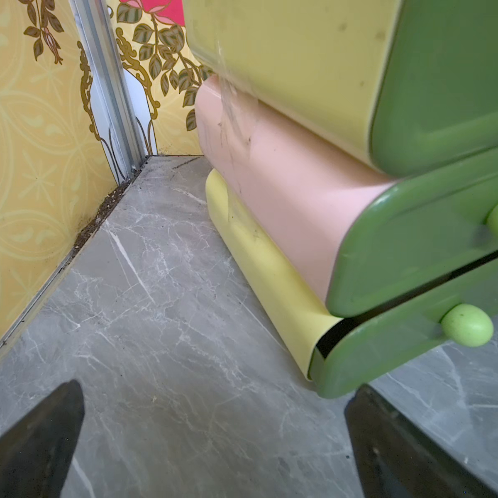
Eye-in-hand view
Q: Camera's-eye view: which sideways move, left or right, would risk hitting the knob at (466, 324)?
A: right
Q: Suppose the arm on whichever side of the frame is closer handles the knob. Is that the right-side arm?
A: yes
